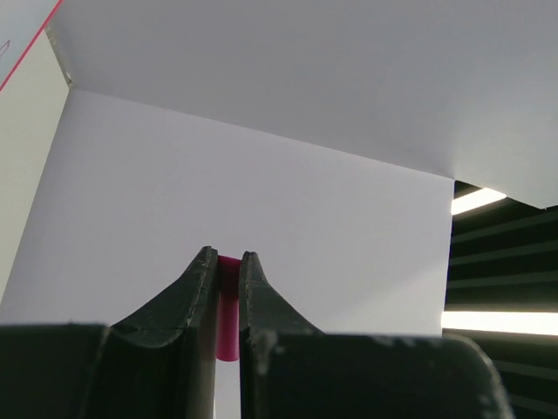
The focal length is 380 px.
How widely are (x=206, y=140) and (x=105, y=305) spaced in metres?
0.403

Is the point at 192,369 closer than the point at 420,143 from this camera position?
Yes

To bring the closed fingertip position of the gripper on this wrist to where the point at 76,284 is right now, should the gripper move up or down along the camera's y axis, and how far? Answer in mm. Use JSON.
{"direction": "down", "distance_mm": 122}

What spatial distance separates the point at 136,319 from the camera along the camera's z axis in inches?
3.06

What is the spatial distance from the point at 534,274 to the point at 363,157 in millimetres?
1432

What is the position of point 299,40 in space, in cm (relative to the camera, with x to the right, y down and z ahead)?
(3.0, -26.3, 59.5)

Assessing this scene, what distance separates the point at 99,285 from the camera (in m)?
0.688

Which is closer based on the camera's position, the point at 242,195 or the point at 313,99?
the point at 313,99

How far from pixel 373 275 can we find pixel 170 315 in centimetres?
82.0

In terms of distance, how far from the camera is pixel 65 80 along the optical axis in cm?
74.5

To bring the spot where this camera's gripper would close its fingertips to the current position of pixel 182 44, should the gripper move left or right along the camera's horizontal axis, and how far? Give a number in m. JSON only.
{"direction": "left", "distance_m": 0.145}

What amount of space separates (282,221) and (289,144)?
7.31 inches

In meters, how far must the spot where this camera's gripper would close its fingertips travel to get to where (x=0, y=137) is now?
0.529

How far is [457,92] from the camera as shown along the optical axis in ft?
2.174

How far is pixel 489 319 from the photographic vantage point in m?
1.822

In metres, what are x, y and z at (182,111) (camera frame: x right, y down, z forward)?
(-0.216, -0.219, 0.827)

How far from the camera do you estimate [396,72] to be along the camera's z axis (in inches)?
25.10

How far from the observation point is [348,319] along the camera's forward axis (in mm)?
813

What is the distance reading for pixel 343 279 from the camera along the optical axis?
834 mm

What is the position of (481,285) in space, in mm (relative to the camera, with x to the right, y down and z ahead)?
(1035, 389, 2029)

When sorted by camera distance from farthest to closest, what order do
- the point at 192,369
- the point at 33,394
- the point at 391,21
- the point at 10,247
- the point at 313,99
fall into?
the point at 313,99
the point at 10,247
the point at 391,21
the point at 192,369
the point at 33,394

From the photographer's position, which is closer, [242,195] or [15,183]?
[15,183]

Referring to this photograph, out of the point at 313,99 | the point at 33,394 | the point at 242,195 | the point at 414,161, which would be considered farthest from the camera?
the point at 414,161

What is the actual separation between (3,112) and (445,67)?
66.3 centimetres

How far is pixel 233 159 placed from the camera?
0.838 metres

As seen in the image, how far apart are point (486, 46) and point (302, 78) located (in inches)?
10.94

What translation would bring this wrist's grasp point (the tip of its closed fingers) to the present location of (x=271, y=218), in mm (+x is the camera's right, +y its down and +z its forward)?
(1, 1, 677)
